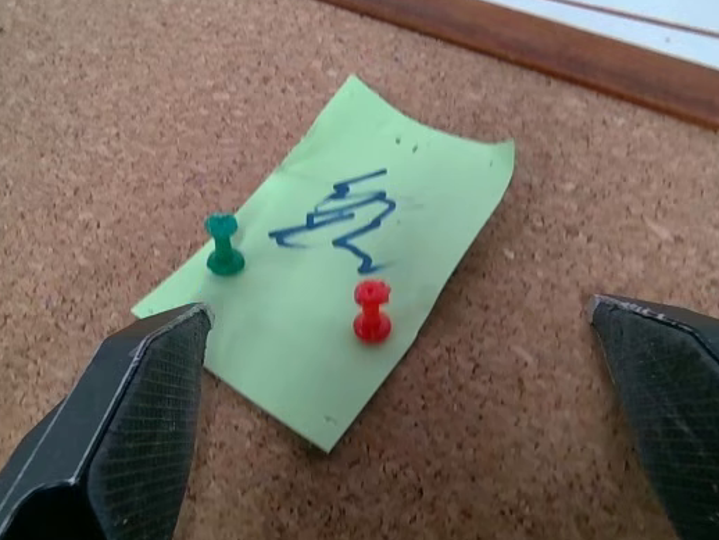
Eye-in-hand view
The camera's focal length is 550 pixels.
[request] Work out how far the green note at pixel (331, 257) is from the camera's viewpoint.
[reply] Around 11.9 cm
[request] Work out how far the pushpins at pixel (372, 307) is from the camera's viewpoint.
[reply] Around 10.3 cm
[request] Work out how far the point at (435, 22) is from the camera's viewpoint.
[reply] Around 16.0 cm
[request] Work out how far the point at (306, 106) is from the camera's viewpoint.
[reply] Around 14.7 cm
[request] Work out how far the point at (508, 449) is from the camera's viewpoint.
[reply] Around 9.9 cm
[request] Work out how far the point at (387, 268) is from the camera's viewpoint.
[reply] Around 11.7 cm
